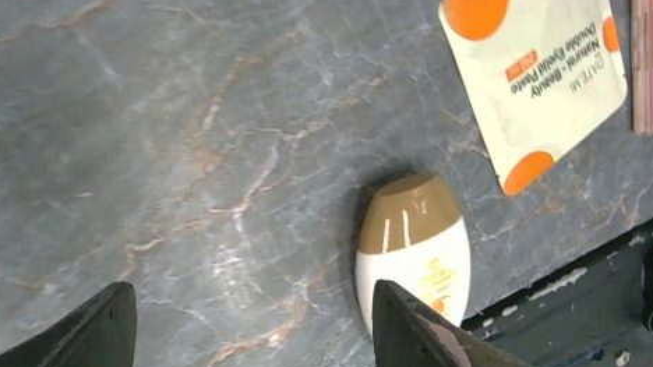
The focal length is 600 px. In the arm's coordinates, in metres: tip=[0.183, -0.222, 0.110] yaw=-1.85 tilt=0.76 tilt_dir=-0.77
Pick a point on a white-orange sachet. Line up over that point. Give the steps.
White-orange sachet: at (536, 43)
Spot straight below the gripper: (148, 213)
Error right in the image ≈ 0.197 m
Error up in the image ≈ 0.068 m
Image right, in the arm's axes = (cos(yaw), sin(yaw)) = (cos(-1.85), sin(-1.85)) = (-0.276, -0.961)
Image up, in the arm's axes = (-sin(yaw), cos(yaw)) = (0.961, -0.276)
Move = error right * image right + error up * image up = 0.197 * (-0.276, -0.961) + 0.068 * (0.961, -0.276) = (0.011, -0.208) m
Goal = tip + move = (0.183, -0.222) + (0.011, -0.208) = (0.194, -0.430) m
Length of the move = sqrt(0.011^2 + (-0.208)^2) = 0.208 m
Lined up already (within 0.02 m)? 0.208 >= 0.02, so no
